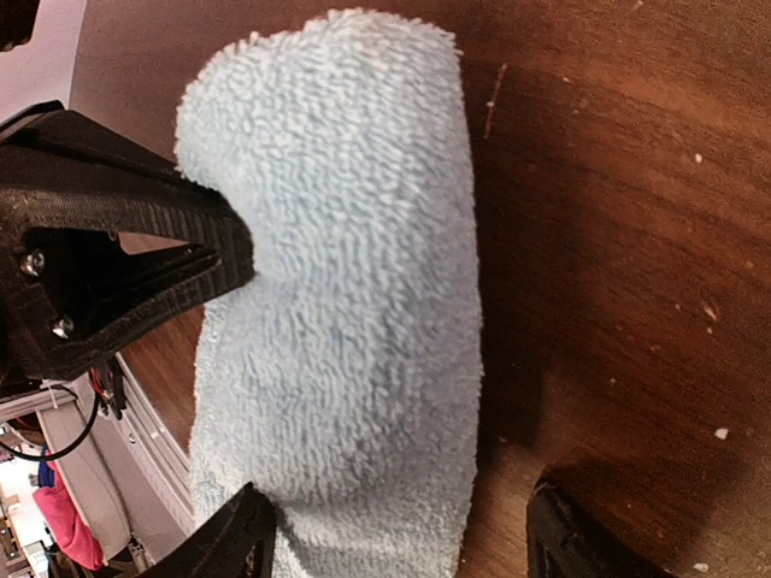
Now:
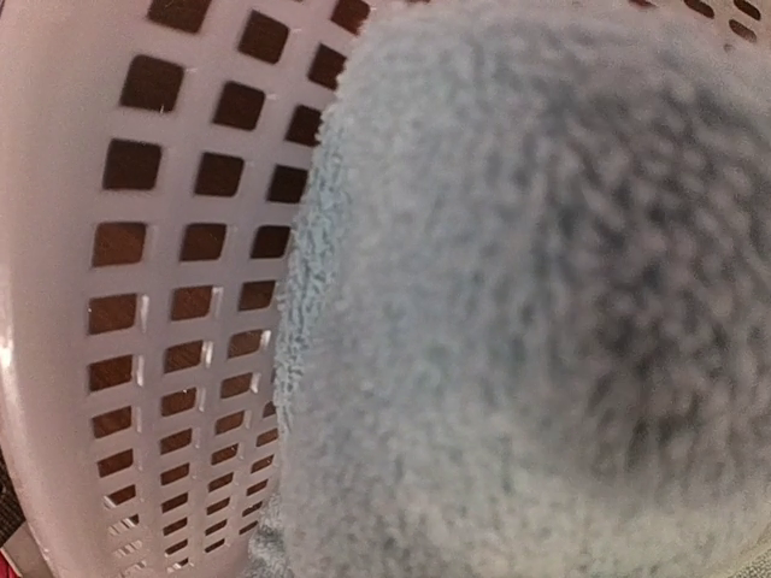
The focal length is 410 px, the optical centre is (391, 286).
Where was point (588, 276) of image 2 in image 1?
moved
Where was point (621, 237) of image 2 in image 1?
moved
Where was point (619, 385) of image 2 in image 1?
moved
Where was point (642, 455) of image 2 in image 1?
moved
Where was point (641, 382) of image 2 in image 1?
moved
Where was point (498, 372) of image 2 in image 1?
moved
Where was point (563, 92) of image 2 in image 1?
moved
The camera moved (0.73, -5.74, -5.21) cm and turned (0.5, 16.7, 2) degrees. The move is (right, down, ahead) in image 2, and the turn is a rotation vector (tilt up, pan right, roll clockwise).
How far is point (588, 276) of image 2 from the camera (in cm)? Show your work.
In image 1: it moved, so can't triangulate
Estimated depth ≈ 4.4 cm
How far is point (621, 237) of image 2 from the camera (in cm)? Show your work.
In image 1: it moved, so can't triangulate
Estimated depth ≈ 4.2 cm
